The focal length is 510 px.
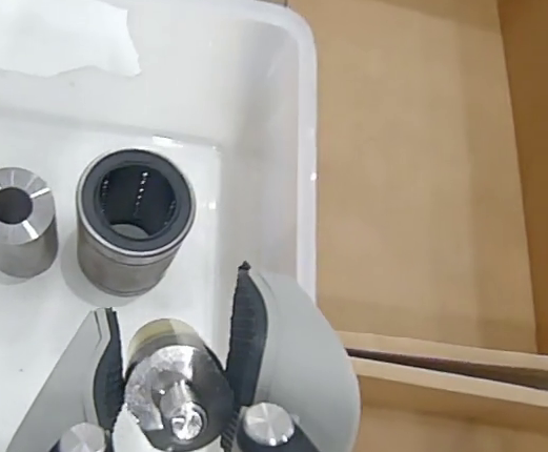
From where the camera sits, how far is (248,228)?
0.893 ft

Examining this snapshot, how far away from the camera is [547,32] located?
400mm

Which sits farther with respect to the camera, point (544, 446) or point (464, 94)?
point (464, 94)

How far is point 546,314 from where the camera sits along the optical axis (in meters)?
0.34

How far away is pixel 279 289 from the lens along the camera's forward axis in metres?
0.11

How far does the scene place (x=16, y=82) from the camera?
0.860 feet

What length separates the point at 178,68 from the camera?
10.35 inches

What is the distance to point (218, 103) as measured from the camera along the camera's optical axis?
0.29m

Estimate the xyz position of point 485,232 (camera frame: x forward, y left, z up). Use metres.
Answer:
(0.362, -0.140, -0.006)

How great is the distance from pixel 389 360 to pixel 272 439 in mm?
167

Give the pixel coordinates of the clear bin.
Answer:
(308,90)

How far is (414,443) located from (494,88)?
27.1 cm

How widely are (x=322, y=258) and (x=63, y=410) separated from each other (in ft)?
0.78

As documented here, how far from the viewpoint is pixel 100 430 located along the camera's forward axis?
0.264 ft

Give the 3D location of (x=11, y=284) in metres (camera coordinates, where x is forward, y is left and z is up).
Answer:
(0.247, 0.140, -0.029)

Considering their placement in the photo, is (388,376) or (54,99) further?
(54,99)

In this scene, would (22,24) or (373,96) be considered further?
(373,96)
